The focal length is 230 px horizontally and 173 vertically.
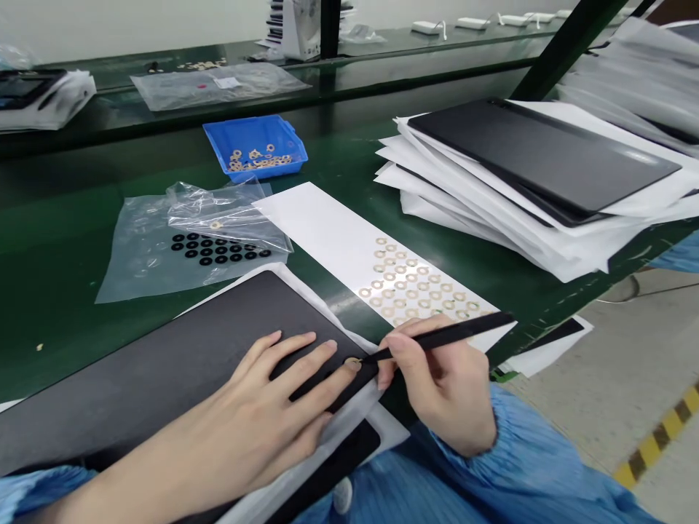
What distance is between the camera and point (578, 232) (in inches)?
8.85

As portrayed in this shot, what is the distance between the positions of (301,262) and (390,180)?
18.9 centimetres

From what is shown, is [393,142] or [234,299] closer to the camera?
[234,299]

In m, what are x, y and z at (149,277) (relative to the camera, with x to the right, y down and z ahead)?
(-0.214, 0.022, 0.215)

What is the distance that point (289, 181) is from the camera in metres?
0.329

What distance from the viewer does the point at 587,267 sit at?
0.833 feet

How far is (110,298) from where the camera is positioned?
19.5cm

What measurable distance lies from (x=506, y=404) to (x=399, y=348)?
0.345ft

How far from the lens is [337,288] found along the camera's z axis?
0.238 metres

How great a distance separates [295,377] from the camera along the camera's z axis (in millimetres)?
141

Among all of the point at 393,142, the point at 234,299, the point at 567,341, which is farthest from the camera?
the point at 567,341

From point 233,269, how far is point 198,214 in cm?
12.5

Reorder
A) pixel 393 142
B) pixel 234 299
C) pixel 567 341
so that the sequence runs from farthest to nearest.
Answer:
1. pixel 567 341
2. pixel 393 142
3. pixel 234 299

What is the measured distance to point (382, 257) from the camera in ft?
0.890

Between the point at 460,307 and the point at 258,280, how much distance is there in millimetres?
209

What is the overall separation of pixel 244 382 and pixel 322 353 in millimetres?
57

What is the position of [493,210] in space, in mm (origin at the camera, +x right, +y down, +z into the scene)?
(147, -72, 258)

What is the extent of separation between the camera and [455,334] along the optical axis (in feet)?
0.486

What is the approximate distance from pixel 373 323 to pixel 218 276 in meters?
0.170

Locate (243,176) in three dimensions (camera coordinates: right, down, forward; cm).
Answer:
(-14.6, -15.7, 29.2)

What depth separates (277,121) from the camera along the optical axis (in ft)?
1.125

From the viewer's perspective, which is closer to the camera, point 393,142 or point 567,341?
point 393,142
